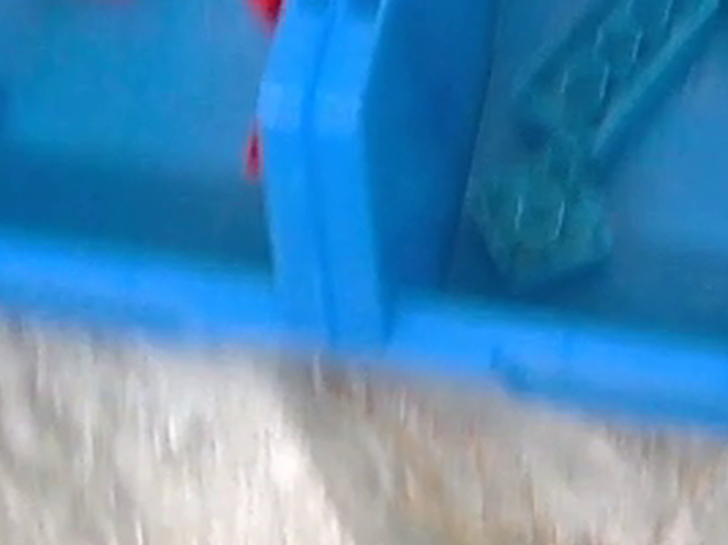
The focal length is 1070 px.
In this image, the depth of the bin at pixel (658, 366) is roughly 25 cm.
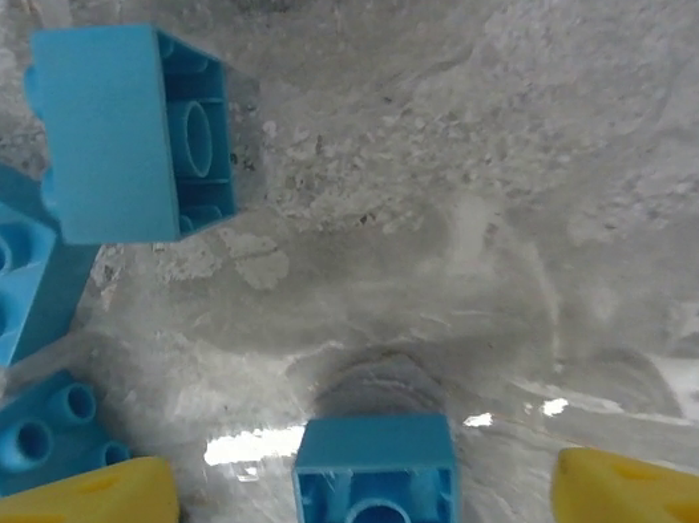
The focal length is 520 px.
In this image, the depth of the spot at pixel (661, 146) is roughly 10 cm.
